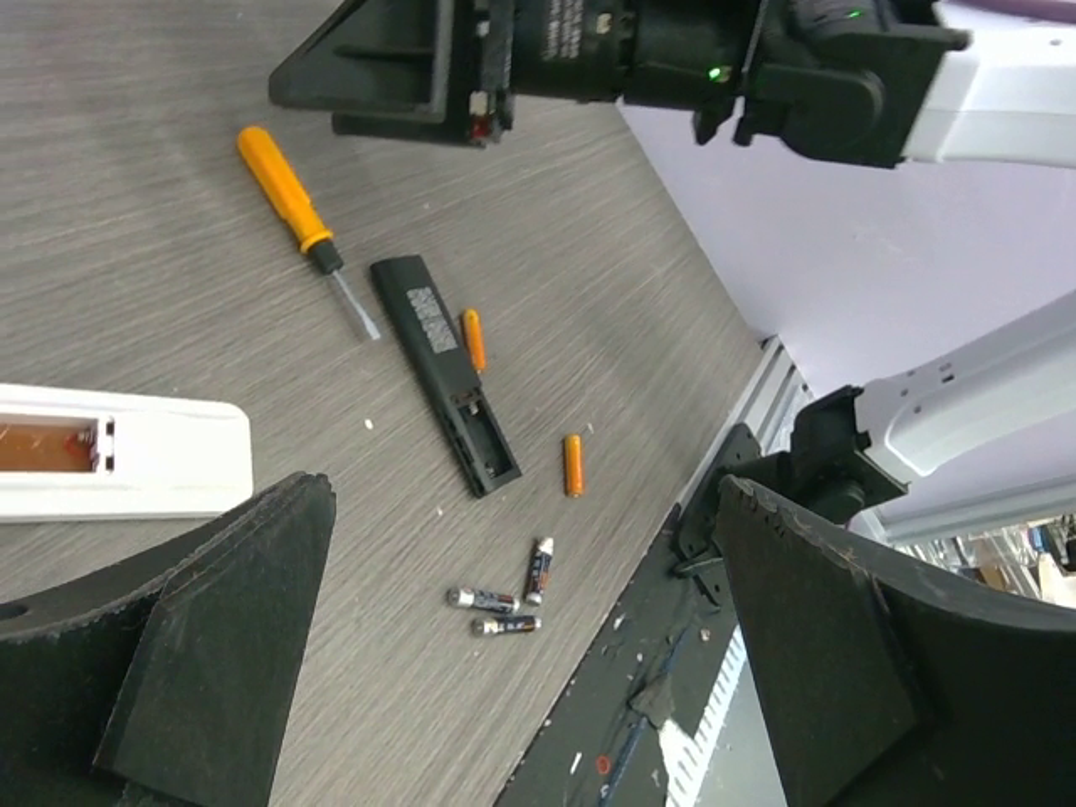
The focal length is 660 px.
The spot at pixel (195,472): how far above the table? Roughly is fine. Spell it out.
Nineteen millimetres

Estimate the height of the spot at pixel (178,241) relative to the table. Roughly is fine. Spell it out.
Zero millimetres

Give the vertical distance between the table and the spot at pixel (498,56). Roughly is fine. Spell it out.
One hundred fifty millimetres

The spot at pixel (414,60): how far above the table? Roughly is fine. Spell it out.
One hundred thirty-one millimetres

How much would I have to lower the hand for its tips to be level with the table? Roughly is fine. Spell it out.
One hundred eighty-eight millimetres

